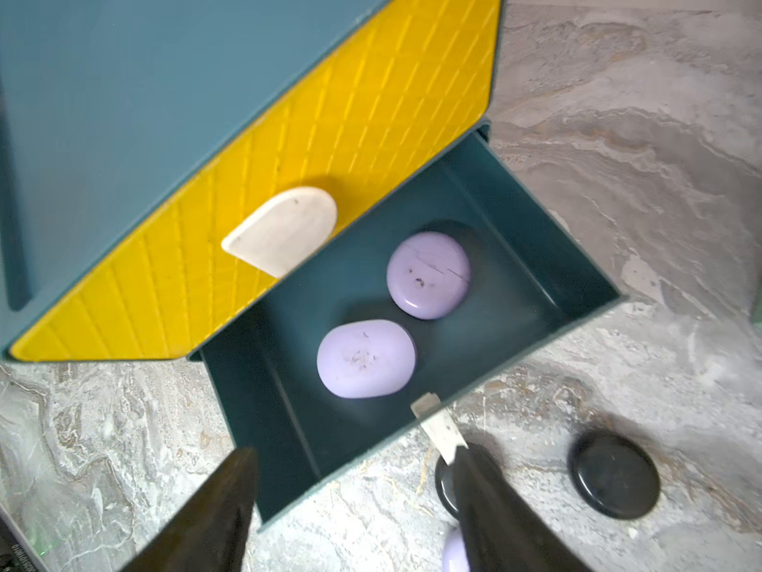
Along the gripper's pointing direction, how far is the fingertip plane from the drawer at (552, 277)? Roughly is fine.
91mm more.
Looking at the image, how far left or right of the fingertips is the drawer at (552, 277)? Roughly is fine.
Around 102mm right.
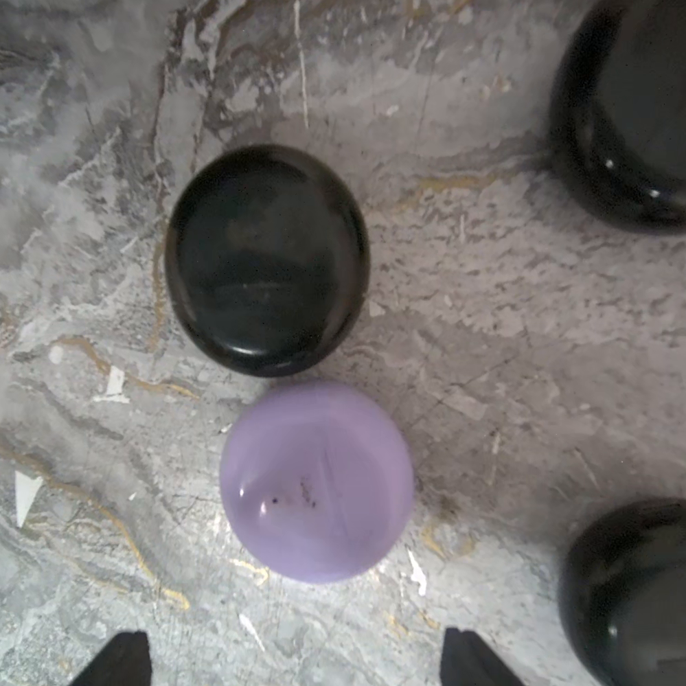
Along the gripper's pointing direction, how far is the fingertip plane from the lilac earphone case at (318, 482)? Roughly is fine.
27mm more.
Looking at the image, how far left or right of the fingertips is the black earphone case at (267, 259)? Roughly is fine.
Around 8mm left.
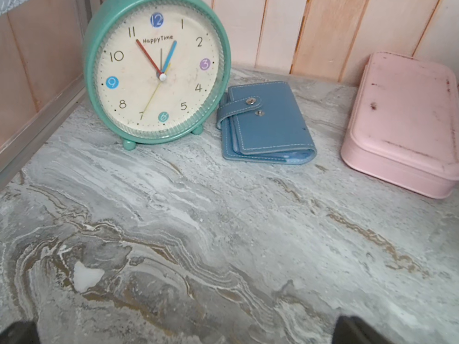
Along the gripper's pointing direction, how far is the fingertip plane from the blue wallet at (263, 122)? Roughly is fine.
216mm more.
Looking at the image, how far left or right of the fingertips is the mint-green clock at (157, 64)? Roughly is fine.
Around 23mm left.
